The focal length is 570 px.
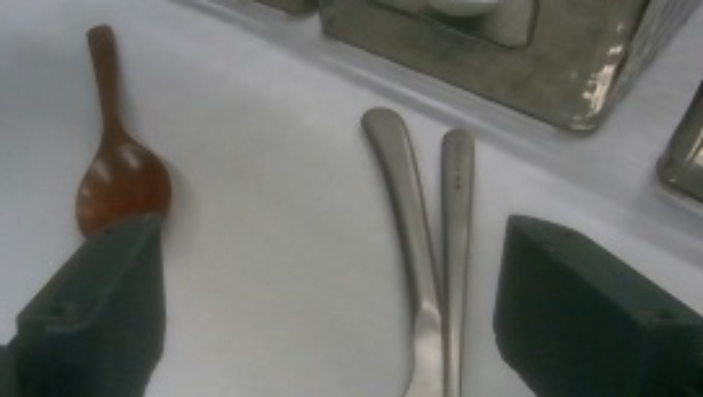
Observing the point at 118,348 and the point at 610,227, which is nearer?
the point at 118,348

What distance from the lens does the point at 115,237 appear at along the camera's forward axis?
0.09 metres

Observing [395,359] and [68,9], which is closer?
[395,359]

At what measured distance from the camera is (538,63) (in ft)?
0.78

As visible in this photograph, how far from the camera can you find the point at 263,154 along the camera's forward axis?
0.836ft

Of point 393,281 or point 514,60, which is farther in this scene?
point 514,60

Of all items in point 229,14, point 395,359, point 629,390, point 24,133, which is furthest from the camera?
point 229,14

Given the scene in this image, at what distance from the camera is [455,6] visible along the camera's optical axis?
24.5cm

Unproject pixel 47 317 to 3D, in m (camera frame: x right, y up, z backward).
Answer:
(-0.037, -0.015, -0.064)

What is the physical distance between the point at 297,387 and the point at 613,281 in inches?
5.06

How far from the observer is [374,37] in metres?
0.29

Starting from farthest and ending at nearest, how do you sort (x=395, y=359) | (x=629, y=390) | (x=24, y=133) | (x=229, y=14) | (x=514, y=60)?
1. (x=229, y=14)
2. (x=24, y=133)
3. (x=514, y=60)
4. (x=395, y=359)
5. (x=629, y=390)

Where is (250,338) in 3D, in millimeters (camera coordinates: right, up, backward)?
(-36, -50, -196)

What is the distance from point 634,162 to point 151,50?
0.25 meters

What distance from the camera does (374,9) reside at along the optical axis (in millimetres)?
274

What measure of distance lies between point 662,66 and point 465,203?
128 mm

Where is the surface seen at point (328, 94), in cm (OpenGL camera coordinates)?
(-1.2, 5.1, -27.9)

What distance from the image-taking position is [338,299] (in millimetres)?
206

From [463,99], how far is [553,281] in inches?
7.66

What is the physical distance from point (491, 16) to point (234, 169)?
0.408 ft

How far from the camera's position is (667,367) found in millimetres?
71

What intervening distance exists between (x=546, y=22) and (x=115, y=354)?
0.669 ft

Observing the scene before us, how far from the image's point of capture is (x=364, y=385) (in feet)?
0.61
